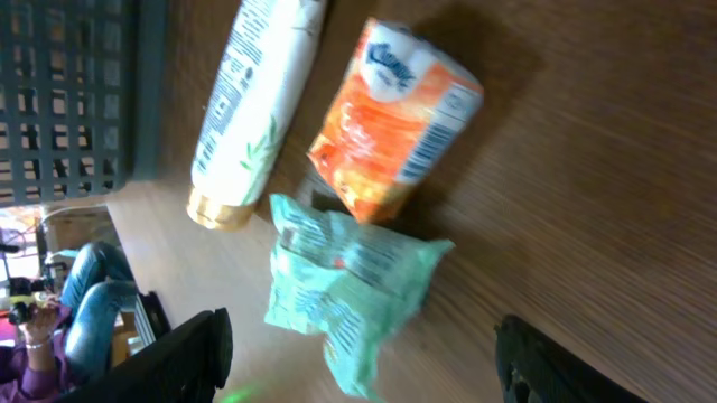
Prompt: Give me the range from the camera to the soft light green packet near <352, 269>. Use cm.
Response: 15.5 centimeters.

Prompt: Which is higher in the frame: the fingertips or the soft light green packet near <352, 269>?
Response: The soft light green packet near <352, 269>.

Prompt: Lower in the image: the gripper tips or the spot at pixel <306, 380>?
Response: The spot at pixel <306, 380>.

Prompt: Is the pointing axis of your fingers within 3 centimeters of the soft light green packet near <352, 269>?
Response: Yes.

